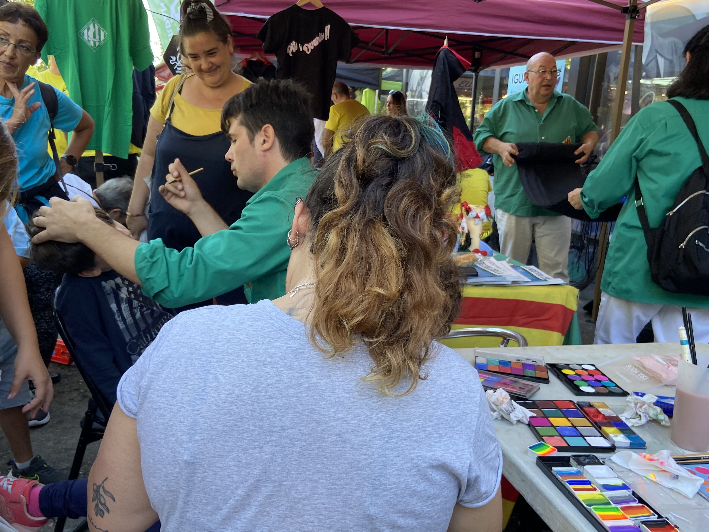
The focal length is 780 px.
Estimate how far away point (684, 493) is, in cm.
92.4
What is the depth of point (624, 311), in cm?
184.0
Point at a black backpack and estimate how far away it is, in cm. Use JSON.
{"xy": [700, 225], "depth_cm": 166.0}
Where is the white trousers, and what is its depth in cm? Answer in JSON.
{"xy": [659, 318], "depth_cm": 182.9}
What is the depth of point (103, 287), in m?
1.374
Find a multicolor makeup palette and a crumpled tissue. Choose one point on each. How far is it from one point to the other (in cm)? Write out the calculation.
Multicolor makeup palette: pixel (609, 504), depth ~ 89.7 cm
Crumpled tissue: pixel (660, 470), depth ~ 96.1 cm
Difference in the image plane ~ 8.7 cm
Depth difference = 96.1 - 89.7 = 6.4 cm
Distance = sqrt(difference in the image plane**2 + depth difference**2) = sqrt(8.7**2 + 6.4**2) = 10.8 cm
